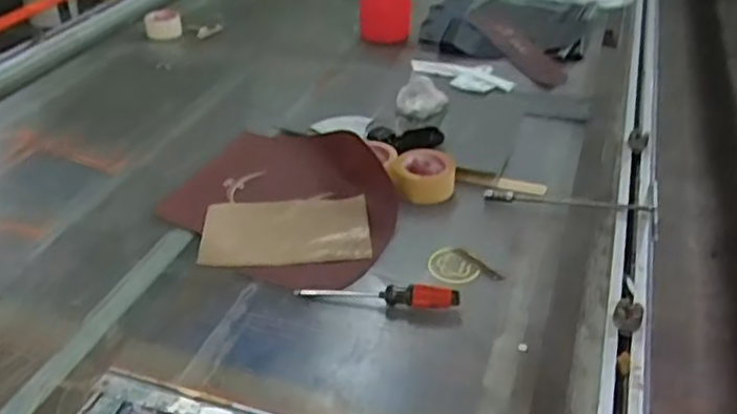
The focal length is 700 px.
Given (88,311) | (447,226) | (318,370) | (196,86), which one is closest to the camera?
(318,370)

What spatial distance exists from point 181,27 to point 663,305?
5.098ft

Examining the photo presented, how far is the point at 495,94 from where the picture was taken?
1.49 metres

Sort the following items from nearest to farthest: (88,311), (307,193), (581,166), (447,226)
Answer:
(88,311), (447,226), (307,193), (581,166)

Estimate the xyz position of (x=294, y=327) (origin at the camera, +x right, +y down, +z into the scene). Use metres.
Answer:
(-0.101, 0.165, 0.967)

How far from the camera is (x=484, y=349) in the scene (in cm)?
93.3

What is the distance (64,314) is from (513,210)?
0.69 metres

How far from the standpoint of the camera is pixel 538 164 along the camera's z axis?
1.39 m

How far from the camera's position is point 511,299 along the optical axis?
39.78 inches

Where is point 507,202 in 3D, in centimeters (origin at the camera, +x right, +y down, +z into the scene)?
(23.2, -0.8, 115.9)

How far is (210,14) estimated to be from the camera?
1.70 meters

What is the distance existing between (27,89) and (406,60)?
0.80m

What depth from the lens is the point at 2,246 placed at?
1.09 metres

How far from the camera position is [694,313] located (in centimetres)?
203.0

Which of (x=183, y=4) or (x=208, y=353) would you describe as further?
(x=183, y=4)

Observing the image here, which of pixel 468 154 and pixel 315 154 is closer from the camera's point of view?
pixel 315 154

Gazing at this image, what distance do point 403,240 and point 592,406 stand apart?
37.2 centimetres

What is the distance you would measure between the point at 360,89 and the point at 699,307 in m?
1.25

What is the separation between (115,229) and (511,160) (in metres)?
0.76

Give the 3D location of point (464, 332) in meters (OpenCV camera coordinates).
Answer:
(0.132, 0.172, 0.958)

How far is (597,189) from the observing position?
1.36 meters

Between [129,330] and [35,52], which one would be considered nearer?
[129,330]

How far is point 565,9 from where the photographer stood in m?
1.81
